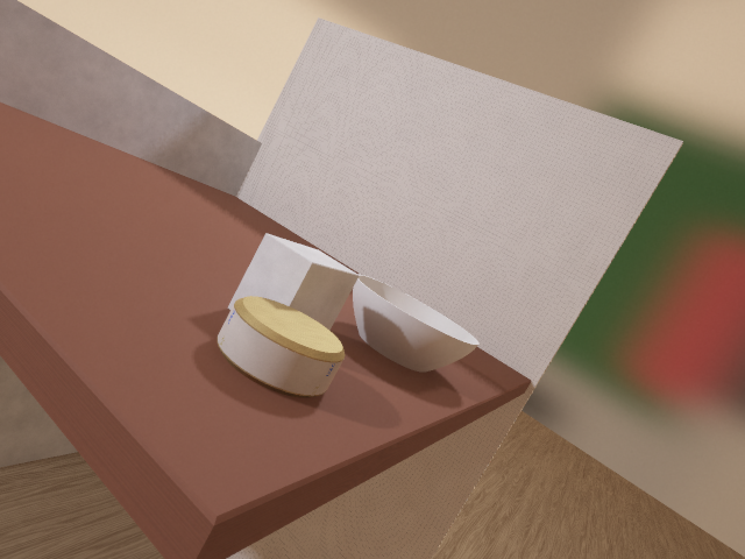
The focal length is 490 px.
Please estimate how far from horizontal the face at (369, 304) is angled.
67 deg
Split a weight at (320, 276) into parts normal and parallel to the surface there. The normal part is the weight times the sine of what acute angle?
0 deg
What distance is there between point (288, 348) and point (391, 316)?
211 mm
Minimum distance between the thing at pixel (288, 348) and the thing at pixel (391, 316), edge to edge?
131 mm
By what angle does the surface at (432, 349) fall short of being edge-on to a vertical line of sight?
29 deg
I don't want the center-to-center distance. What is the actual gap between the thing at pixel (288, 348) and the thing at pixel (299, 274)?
6 mm
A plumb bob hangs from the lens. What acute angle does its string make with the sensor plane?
6 deg
